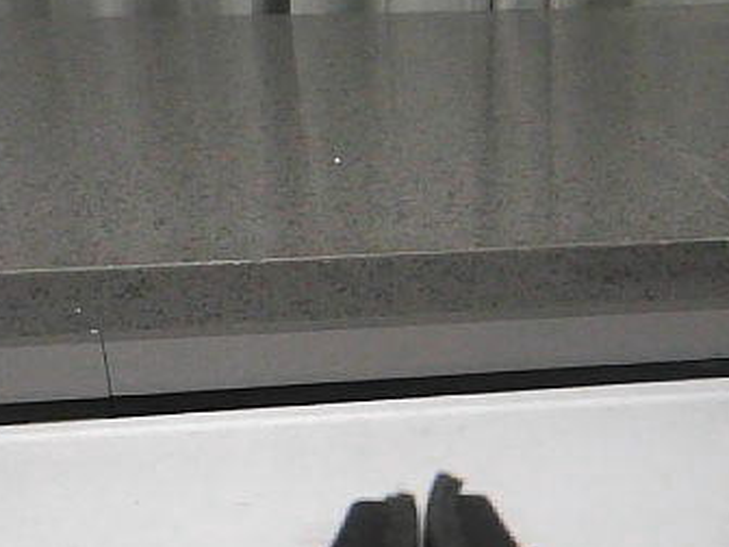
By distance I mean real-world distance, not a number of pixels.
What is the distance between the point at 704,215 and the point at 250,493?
30.7 cm

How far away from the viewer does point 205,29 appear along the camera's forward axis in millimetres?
1097

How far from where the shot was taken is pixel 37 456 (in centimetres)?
58.3

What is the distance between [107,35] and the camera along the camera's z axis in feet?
3.516

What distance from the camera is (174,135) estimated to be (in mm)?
781

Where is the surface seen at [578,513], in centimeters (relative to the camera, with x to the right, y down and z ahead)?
(10.7, 12.0, 52.6)

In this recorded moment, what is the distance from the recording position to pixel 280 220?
0.628m

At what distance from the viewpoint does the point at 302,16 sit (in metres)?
1.145

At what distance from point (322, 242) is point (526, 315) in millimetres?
126

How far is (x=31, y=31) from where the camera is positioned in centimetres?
108.5

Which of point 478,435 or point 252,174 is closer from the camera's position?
point 478,435

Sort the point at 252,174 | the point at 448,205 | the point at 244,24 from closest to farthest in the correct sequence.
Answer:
the point at 448,205
the point at 252,174
the point at 244,24

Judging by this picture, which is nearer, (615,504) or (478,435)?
(615,504)

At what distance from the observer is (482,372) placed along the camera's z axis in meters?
0.632

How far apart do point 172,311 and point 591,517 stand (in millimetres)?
249

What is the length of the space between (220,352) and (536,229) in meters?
0.195

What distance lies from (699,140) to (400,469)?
13.79 inches

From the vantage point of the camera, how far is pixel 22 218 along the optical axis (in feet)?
2.100

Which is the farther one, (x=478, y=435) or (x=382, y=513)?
(x=478, y=435)

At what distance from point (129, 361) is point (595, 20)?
2.284ft

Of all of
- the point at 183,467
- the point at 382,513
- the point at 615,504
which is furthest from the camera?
the point at 183,467

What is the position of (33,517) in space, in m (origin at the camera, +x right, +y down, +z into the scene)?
(-0.165, 0.122, 0.537)

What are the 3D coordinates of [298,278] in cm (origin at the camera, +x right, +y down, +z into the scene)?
(-3.6, 0.3, 58.4)
